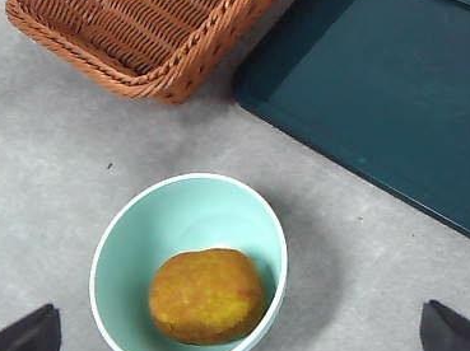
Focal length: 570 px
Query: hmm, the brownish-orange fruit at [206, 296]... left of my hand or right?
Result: left
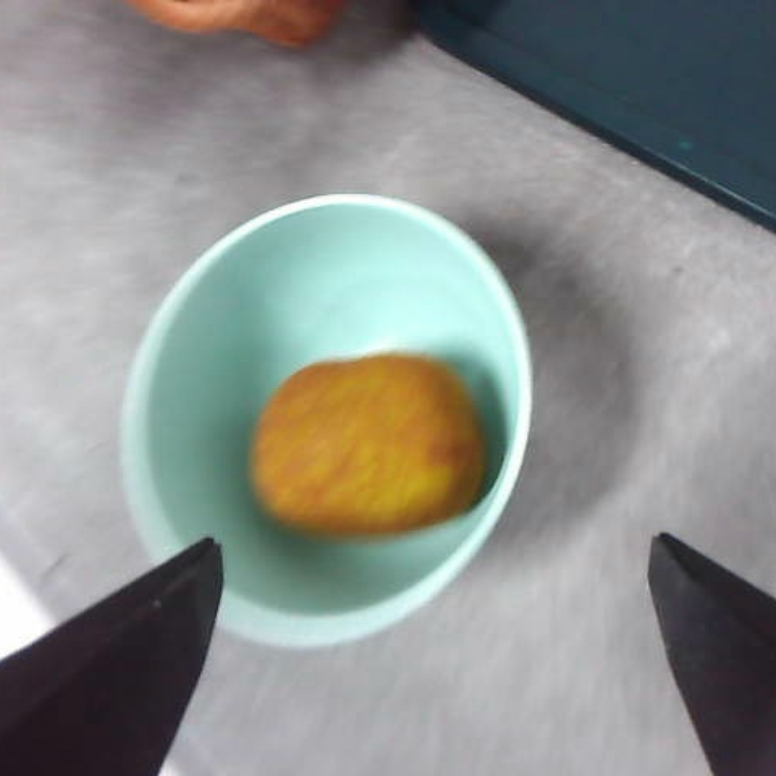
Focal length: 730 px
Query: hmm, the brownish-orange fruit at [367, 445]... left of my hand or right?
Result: left
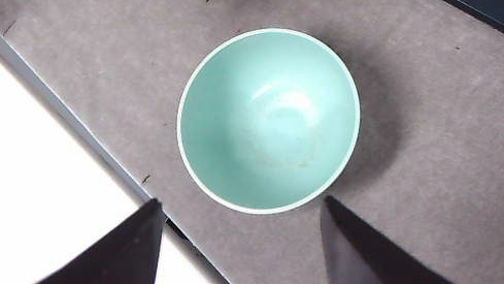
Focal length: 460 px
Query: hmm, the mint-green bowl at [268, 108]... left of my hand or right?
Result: right
